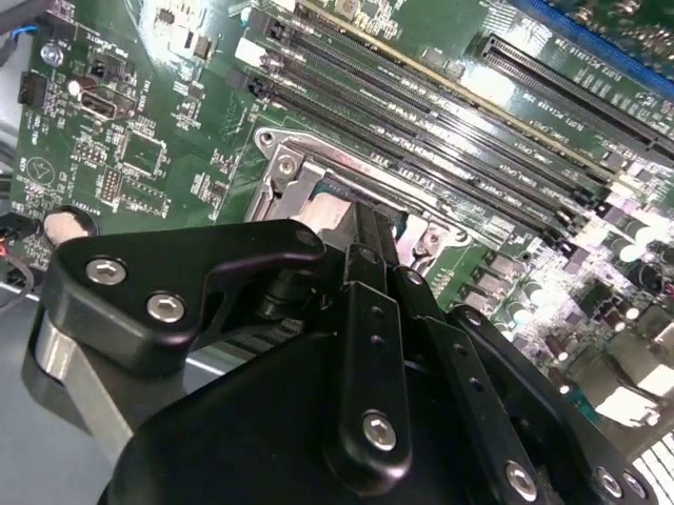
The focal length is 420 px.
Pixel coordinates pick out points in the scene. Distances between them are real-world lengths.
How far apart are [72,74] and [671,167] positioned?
0.239m

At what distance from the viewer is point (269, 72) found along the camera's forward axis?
15.5cm

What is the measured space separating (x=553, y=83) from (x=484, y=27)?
0.032 meters

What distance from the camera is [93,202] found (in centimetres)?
18.9

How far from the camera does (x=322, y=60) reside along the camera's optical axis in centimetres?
15.6

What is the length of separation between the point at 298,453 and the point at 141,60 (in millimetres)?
161

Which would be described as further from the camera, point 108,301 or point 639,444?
point 639,444

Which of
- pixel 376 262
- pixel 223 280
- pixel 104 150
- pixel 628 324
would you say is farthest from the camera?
pixel 628 324

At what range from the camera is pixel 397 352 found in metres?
0.084

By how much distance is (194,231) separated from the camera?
0.093m

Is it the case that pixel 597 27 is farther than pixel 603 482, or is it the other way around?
pixel 597 27

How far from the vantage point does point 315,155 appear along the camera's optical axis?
172 mm

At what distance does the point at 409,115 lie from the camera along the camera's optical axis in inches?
6.45

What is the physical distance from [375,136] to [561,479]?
129mm

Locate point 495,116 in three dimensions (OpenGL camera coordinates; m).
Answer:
(0.063, 0.052, -0.163)

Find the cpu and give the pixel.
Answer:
(334, 215)

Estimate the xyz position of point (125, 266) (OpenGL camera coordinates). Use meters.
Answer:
(-0.038, -0.003, -0.075)

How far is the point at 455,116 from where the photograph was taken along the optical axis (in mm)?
163
